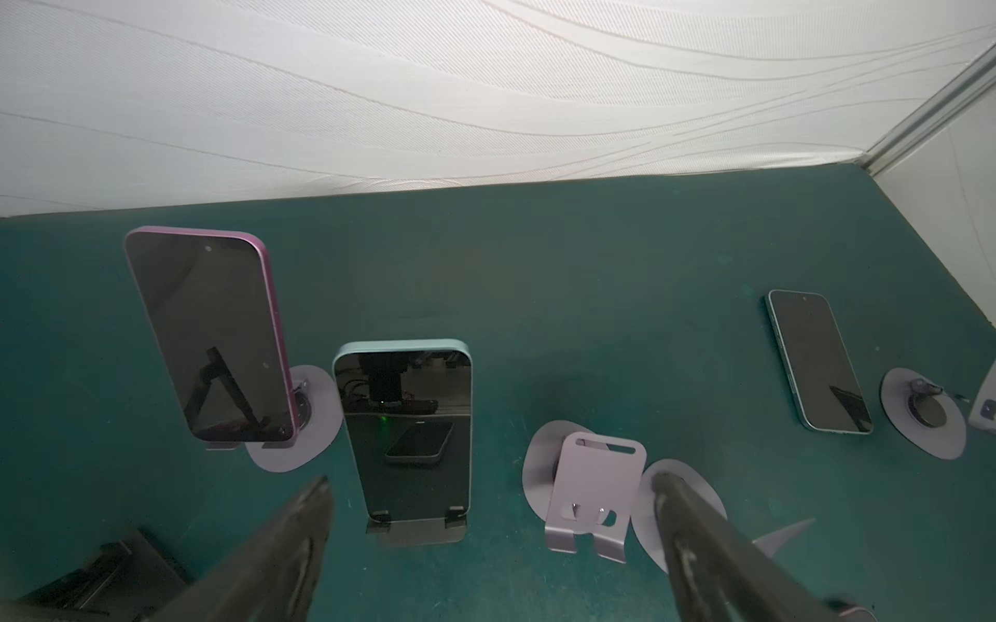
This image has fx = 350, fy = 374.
**Question:** how wide would u say the purple phone at x=198, y=270 is
(1) 4.1 centimeters
(2) 14.2 centimeters
(3) 26.6 centimeters
(4) 7.6 centimeters
**Answer:** 4

